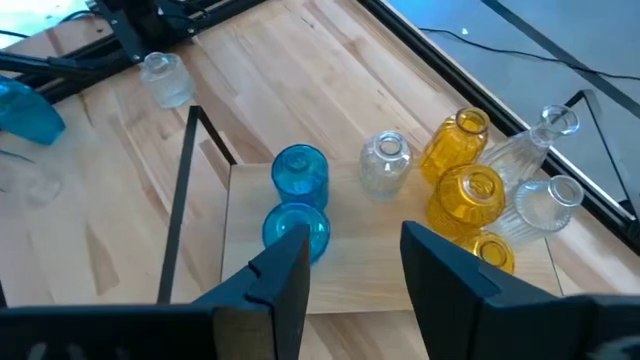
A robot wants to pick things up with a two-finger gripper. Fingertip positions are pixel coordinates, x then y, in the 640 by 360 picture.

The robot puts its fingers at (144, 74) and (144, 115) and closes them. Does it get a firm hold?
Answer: No

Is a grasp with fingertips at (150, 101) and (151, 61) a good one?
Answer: Yes

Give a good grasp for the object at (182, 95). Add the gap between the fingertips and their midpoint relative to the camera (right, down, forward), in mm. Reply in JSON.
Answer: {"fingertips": [[143, 89], [188, 65]], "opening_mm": 79, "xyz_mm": [-255, -165, 516]}

